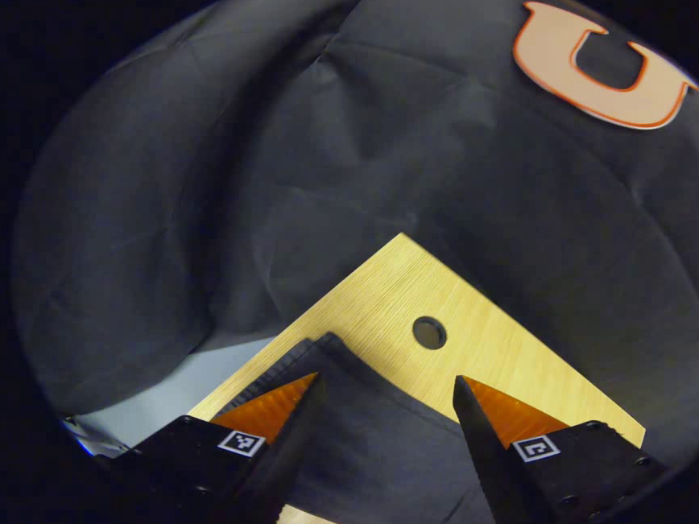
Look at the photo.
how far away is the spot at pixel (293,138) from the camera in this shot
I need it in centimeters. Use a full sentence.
The image puts the spot at pixel (293,138) at a depth of 45.9 centimetres.
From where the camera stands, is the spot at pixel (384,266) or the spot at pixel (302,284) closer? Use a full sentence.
The spot at pixel (384,266) and the spot at pixel (302,284) differ in depth, and the closer of them is the spot at pixel (384,266).
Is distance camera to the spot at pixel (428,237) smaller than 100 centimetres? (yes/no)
Yes
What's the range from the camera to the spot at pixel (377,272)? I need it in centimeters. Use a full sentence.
Judging by eye, the spot at pixel (377,272) is 37.0 centimetres from the camera.
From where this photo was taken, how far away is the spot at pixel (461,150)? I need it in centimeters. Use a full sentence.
The range from the camera to the spot at pixel (461,150) is 34.9 centimetres.
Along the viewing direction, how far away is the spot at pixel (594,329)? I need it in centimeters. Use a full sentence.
The distance from the camera to the spot at pixel (594,329) is 29.9 centimetres.
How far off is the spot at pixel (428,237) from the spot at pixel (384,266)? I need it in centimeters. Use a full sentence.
The distance from the spot at pixel (384,266) to the spot at pixel (428,237) is 14.5 centimetres.
